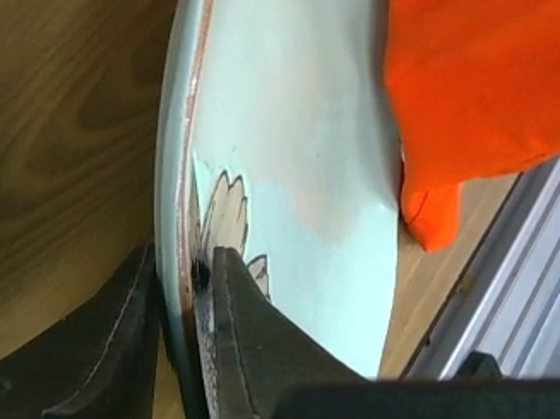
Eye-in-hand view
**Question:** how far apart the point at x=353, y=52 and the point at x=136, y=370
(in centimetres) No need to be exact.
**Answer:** Estimated: 16 cm.

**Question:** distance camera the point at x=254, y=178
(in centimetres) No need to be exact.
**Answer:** 19 cm, roughly.

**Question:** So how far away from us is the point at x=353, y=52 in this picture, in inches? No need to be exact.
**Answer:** 9 in or so.

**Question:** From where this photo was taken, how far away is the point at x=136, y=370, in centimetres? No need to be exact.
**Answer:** The depth is 10 cm.

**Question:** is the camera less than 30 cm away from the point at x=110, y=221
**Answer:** Yep

